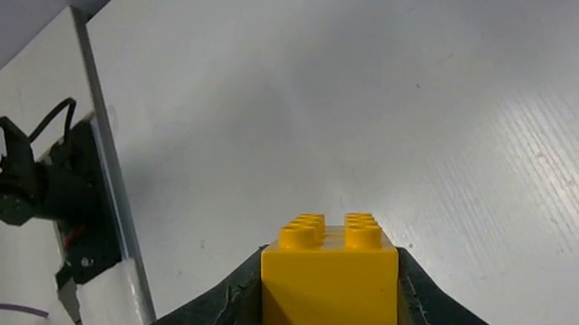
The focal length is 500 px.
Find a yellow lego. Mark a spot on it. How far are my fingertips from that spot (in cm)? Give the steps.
Where the fingertips would meet: at (334, 257), depth ≈ 14.9 cm
Yellow lego: at (329, 277), depth ≈ 11.8 cm
Ahead = object depth - fingertip depth = 11.8 - 14.9 = -3.1 cm
Right of the fingertips ≈ 0.0 cm
Down from the fingertips ≈ 0.1 cm
Straight-line distance = sqrt(ahead^2 + right^2 + down^2) = sqrt((-3.1)^2 + 0.0^2 + 0.1^2) = 3.1 cm
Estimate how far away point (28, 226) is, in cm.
65.6
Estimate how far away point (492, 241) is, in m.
0.37
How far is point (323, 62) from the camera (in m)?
0.48
